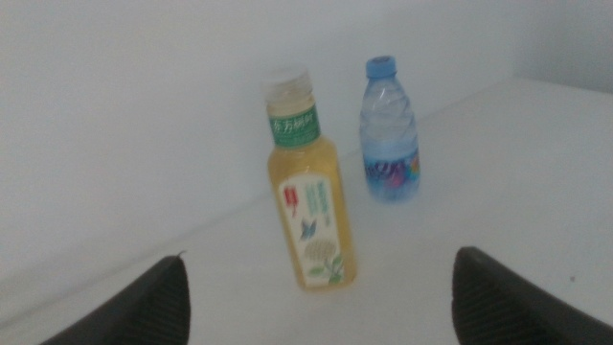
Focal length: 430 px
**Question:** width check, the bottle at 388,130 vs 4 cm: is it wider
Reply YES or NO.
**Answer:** YES

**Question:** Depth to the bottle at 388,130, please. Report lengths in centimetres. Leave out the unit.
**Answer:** 47.0

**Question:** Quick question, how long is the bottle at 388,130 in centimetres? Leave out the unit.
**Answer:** 16.4

